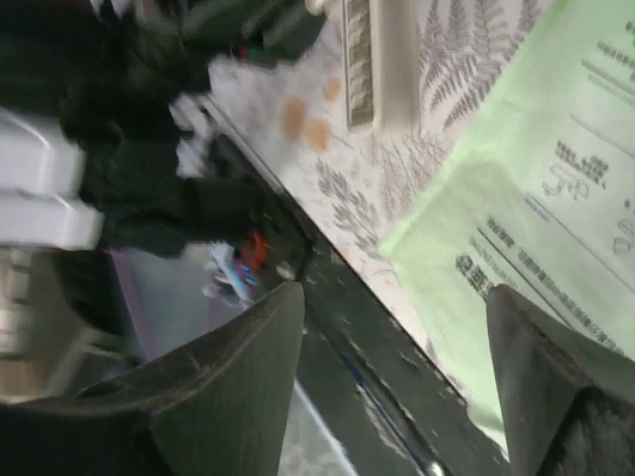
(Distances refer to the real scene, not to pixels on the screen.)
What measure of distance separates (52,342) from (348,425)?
0.57 metres

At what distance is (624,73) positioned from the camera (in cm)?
21.1

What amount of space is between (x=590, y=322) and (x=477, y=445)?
4.65 inches

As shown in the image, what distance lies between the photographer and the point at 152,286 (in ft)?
2.26

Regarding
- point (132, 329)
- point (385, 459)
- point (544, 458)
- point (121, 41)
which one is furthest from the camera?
point (132, 329)

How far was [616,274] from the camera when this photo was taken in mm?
231

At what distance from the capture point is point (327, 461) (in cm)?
42.3

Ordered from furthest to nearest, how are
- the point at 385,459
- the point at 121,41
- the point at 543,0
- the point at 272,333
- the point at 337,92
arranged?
the point at 337,92
the point at 385,459
the point at 121,41
the point at 543,0
the point at 272,333

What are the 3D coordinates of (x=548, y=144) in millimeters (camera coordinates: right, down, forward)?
(121, -49, 255)

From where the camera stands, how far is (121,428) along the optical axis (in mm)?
57

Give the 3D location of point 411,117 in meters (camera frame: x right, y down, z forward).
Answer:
(0.030, -0.038, 0.160)

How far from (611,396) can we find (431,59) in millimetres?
306

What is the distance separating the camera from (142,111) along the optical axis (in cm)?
33.8

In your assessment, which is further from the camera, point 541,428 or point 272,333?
point 272,333

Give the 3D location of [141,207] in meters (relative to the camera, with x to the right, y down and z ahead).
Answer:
(-0.124, -0.022, 0.396)

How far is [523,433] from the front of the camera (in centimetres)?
10.1

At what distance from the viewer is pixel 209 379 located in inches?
3.27

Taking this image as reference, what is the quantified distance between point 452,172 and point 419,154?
0.04 meters

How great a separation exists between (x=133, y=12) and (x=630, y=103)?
0.24m

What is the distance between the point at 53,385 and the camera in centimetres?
80.7

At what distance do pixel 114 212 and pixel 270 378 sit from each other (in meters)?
0.31

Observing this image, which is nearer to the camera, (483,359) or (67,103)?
(483,359)

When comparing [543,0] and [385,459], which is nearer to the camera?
[543,0]
